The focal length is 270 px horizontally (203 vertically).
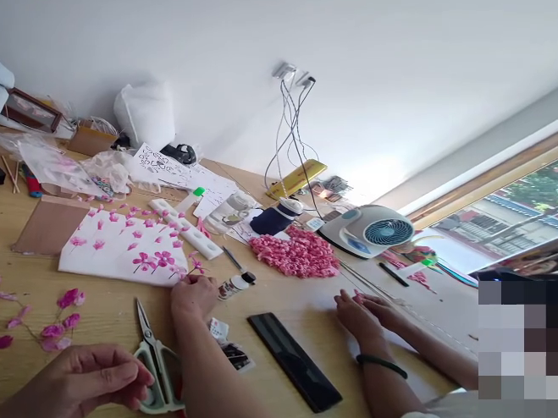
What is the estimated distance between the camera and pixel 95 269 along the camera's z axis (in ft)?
1.333

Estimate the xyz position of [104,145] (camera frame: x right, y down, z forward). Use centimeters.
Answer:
(-50.9, -26.0, 72.0)

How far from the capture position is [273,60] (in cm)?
138.3

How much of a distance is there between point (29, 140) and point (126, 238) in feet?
1.721

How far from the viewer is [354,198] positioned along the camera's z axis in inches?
107.86

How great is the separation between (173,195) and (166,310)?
0.507 metres

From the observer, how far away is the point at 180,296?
1.496ft

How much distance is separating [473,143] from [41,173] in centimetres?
381.4

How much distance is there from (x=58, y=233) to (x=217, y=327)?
33.7cm

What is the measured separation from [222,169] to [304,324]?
112.5 cm

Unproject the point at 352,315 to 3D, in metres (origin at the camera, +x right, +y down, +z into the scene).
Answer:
(0.137, 0.315, 0.838)

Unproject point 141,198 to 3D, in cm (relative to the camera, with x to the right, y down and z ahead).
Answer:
(-36.4, -2.5, 72.9)

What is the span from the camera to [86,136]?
679mm

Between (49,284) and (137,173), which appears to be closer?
(49,284)

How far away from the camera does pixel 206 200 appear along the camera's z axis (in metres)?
1.009

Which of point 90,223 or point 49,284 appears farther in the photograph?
point 90,223

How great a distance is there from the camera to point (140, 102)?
3.042 feet

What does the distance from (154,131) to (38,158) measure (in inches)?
25.53

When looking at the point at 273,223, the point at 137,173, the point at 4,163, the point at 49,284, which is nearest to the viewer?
the point at 49,284

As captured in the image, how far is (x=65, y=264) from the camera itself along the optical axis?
14.50 inches

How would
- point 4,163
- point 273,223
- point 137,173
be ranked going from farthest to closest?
point 273,223, point 137,173, point 4,163

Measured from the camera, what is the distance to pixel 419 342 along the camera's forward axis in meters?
0.964
